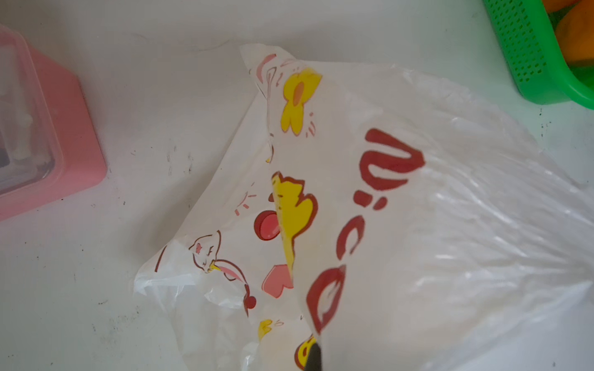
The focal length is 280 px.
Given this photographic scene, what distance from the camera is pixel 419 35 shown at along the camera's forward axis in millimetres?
362

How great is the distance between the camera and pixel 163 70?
1.252 feet

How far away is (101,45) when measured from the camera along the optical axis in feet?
1.278

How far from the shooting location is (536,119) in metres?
0.339

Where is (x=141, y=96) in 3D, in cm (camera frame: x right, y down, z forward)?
(-19.1, -10.3, 38.0)

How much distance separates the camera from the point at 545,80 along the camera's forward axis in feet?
0.968

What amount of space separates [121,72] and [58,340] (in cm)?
31.6

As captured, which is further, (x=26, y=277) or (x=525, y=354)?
(x=26, y=277)

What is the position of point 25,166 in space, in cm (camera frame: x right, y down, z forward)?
(-24.8, -1.5, 29.0)

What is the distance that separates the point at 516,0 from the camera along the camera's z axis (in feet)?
0.983

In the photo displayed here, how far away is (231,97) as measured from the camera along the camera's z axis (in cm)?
37.3

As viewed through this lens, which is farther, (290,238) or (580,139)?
(580,139)

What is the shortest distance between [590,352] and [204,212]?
528 mm

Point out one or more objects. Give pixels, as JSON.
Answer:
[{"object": "thin printed bag", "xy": [449, 232]}]

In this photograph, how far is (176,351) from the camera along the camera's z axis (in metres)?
0.351

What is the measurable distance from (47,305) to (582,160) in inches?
27.64

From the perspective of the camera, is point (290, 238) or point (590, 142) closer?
point (290, 238)

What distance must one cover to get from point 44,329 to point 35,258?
81 millimetres
